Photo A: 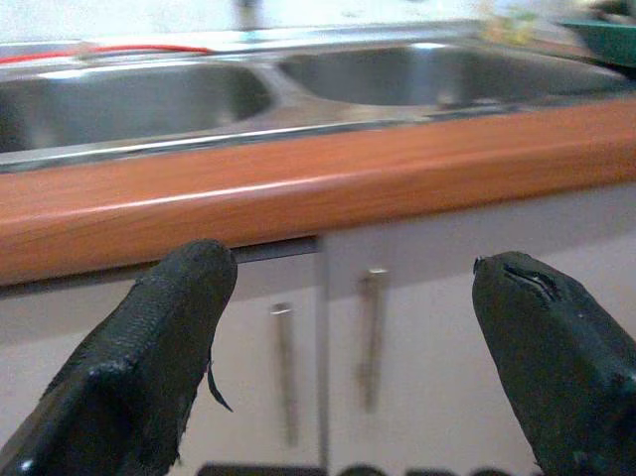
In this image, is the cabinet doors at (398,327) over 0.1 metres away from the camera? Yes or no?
Yes

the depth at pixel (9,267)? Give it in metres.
0.194 metres

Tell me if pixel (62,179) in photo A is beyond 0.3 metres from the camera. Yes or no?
No

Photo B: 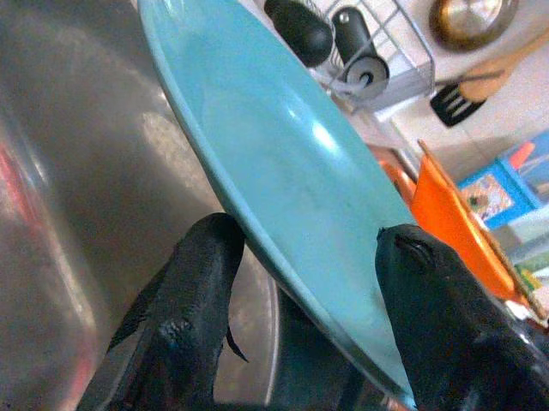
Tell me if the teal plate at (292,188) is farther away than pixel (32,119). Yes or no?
No

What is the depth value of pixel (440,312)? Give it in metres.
0.070 metres

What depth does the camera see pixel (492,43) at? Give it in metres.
0.640 metres

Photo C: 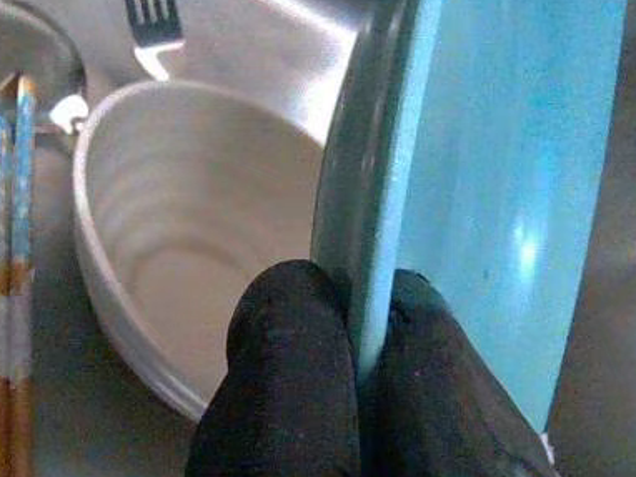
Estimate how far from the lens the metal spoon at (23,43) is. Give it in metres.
0.244 metres

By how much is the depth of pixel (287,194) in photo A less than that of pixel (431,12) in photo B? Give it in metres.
0.461 metres

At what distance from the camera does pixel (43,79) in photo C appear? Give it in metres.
0.245 metres

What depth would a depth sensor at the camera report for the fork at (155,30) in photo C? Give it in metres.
0.291 metres

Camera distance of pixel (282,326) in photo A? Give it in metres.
0.283 metres

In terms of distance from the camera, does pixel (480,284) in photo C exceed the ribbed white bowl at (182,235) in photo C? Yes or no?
No

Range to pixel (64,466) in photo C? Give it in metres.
0.200 metres

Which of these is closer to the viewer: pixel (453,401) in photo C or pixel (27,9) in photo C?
Pixel (453,401) in photo C

